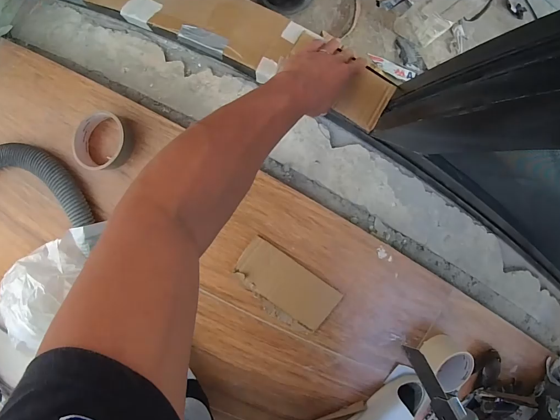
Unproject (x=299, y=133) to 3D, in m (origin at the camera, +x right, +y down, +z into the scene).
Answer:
(0.031, -0.123, 0.533)

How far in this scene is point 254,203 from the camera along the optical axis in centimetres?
49.4

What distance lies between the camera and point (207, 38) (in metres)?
0.46

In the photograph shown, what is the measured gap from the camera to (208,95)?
51.6 centimetres

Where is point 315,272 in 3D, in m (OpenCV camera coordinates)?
(0.055, 0.096, 0.515)

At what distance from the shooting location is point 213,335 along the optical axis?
1.663ft

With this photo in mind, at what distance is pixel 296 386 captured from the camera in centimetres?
52.5

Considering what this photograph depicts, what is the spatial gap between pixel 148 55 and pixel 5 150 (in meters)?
0.28

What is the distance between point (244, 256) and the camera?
0.49 metres

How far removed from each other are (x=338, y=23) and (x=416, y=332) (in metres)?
0.63

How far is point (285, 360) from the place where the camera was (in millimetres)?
527

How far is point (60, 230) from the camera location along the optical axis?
45.9 cm

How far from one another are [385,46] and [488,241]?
45.9 cm

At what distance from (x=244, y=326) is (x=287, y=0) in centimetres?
60.5

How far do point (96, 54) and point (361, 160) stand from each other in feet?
1.65

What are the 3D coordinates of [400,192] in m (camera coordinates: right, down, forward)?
(0.206, -0.033, 0.557)

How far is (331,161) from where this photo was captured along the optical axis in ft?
1.77
